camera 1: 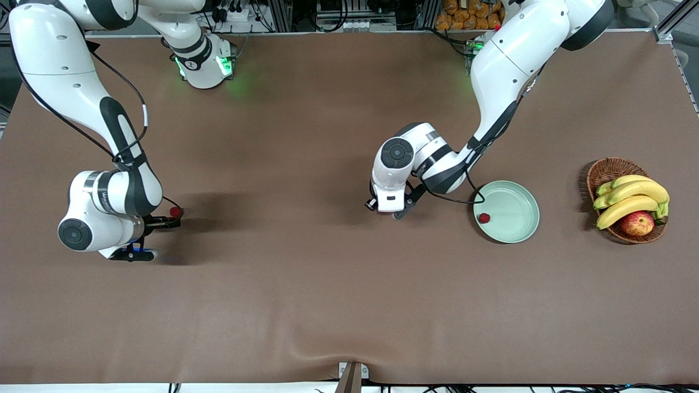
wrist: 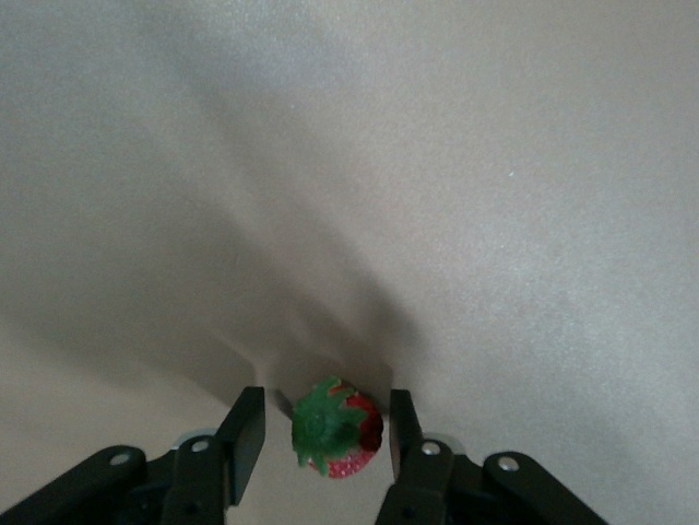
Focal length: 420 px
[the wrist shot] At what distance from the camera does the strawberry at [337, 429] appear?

5.6 inches

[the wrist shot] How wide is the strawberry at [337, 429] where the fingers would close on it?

1.3 inches

